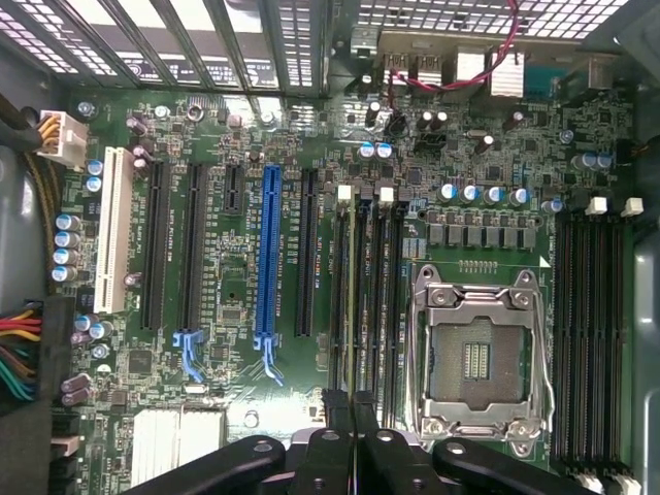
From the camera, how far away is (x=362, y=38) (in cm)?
20.2

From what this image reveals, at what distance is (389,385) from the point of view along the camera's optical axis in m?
0.222

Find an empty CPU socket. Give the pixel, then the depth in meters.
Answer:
(475, 356), 0.224 meters

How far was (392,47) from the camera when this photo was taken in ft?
0.684

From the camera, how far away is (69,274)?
21.5 centimetres

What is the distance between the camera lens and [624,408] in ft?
0.742

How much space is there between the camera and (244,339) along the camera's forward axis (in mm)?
222

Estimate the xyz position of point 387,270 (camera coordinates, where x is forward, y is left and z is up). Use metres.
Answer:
(0.225, -0.032, -0.010)

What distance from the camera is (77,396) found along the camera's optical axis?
212 mm

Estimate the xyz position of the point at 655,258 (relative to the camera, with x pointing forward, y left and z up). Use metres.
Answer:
(0.224, -0.182, -0.003)

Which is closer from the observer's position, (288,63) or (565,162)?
(288,63)

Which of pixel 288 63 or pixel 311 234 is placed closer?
pixel 288 63

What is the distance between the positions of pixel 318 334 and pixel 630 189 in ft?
0.656

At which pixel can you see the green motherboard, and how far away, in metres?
(238, 269), 0.224 metres

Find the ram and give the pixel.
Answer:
(351,299)

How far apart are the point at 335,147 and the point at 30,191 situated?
0.162 metres

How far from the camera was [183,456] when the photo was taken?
0.686ft

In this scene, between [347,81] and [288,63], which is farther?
[347,81]

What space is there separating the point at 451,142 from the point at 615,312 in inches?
5.26

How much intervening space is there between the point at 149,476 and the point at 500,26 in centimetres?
28.3
